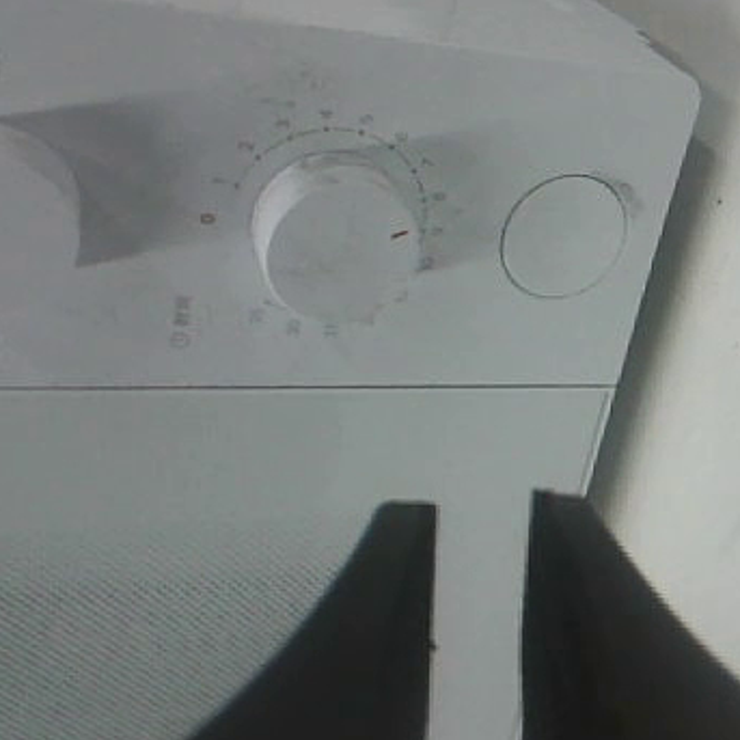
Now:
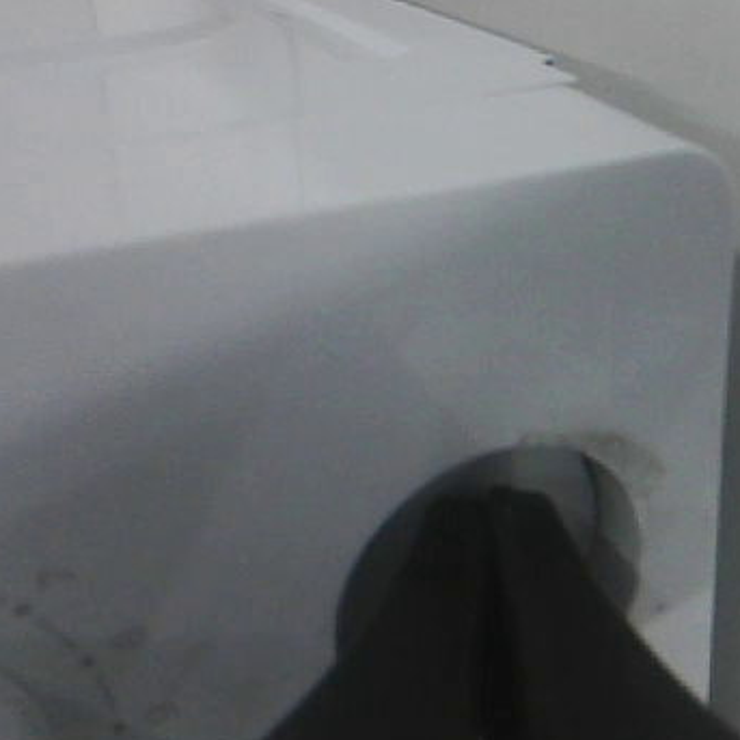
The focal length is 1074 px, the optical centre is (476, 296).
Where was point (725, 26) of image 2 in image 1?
[721, 38]
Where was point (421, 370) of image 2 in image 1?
[566, 131]
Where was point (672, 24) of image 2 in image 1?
[699, 31]
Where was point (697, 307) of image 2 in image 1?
[674, 142]
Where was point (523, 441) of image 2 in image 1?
[593, 173]
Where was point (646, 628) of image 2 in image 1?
[617, 276]
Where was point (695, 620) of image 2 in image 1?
[638, 281]
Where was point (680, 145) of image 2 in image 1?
[684, 77]
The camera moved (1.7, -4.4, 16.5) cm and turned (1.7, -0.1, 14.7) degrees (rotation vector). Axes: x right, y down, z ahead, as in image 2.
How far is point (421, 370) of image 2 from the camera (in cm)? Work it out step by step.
In image 1: (566, 131)
Lens distortion: small
With the camera's turn undone = (566, 131) rotated by (-1.7, 0.1, -14.7) degrees = (527, 146)
Shift in y = 146 - 370 = -224 px
Pixels from centre = 146 - 296 = -150 px
Depth = (focal length * move down - pixels from centre * move ahead) / shift = (1074 * (-4.4) - (-150) * 16.5) / (-224) = (-4725.6 - (-2475)) / (-224) = -2250.6 / (-224) = 10.0 cm
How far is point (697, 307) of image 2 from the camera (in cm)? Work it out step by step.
In image 1: (674, 142)
Lens distortion: small
With the camera's turn undone = (674, 142) rotated by (-1.7, 0.1, -14.7) degrees = (634, 129)
Shift in y = 129 - 307 = -178 px
Pixels from centre = 129 - 296 = -167 px
Depth = (focal length * move down - pixels from centre * move ahead) / shift = (1074 * (-4.4) - (-167) * 16.5) / (-178) = (-4725.6 - (-2755.5)) / (-178) = -1970.1 / (-178) = 11.1 cm
